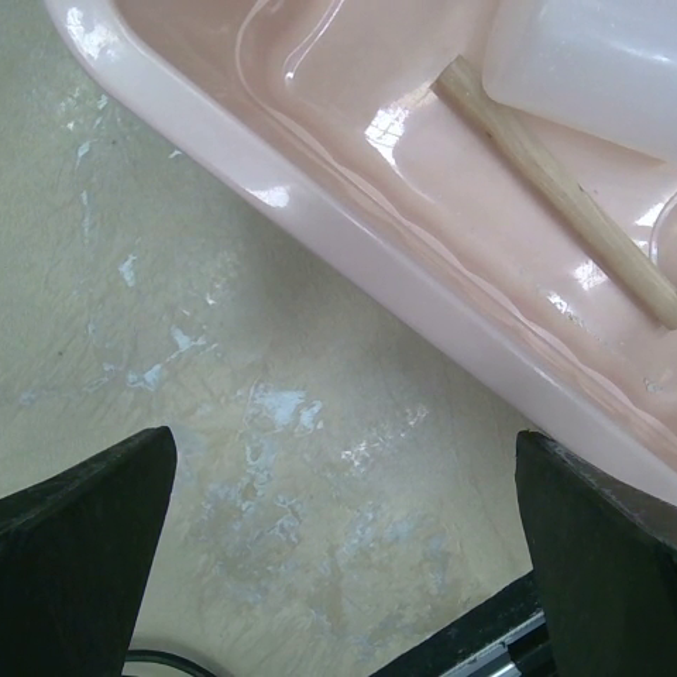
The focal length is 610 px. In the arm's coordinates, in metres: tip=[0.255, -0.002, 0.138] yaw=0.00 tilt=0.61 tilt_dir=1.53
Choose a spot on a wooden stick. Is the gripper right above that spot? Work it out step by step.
Wooden stick: at (625, 261)
Where the gripper would land: (347, 331)
Gap right in the picture ≈ 0.122 m
Gap up in the picture ≈ 0.032 m
Picture right, in the arm's axes = (cos(yaw), sin(yaw)) = (cos(0.00), sin(0.00)) = (1.000, 0.000)
Picture up, in the arm's axes = (-sin(yaw), cos(yaw)) = (0.000, 1.000)
Move = gap right * picture right + gap up * picture up = 0.122 * (1.000, 0.000) + 0.032 * (0.000, 1.000) = (0.122, 0.032) m
Target = tip + move = (0.255, -0.002) + (0.122, 0.032) = (0.377, 0.030) m
Distance to move = sqrt(0.122^2 + 0.032^2) = 0.126 m
Lined up (within 0.02 m)? 0.126 >= 0.02, so no
